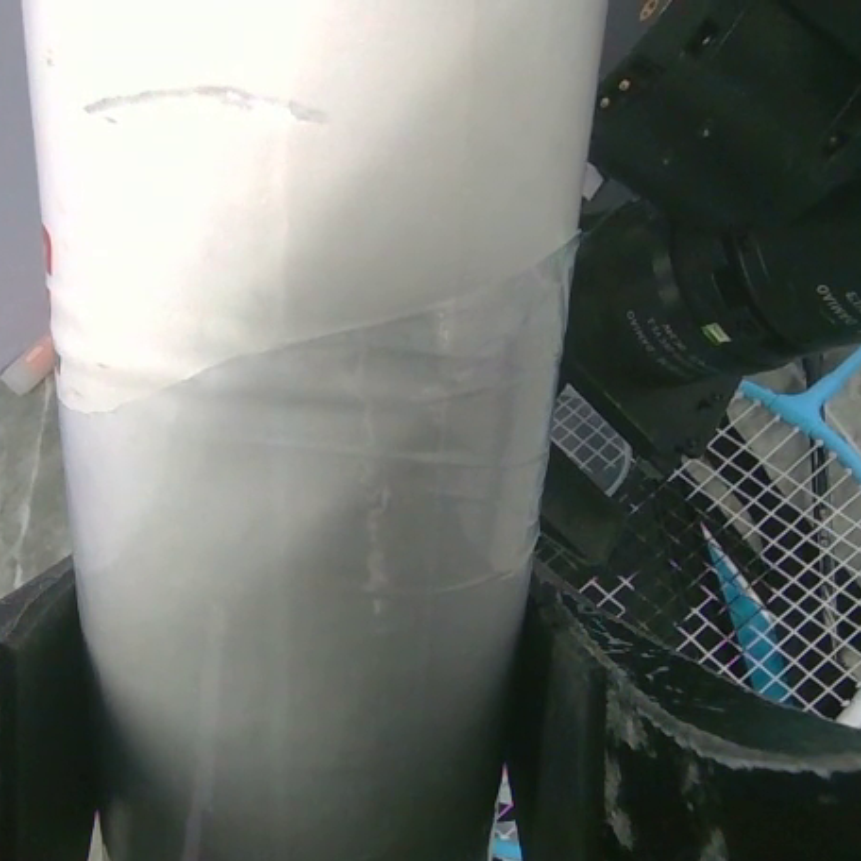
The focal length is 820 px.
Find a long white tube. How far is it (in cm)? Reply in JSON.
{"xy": [312, 151], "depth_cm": 7.5}
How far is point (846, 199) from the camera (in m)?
0.170
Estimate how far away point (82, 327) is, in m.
0.087
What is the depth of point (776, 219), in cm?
17.3
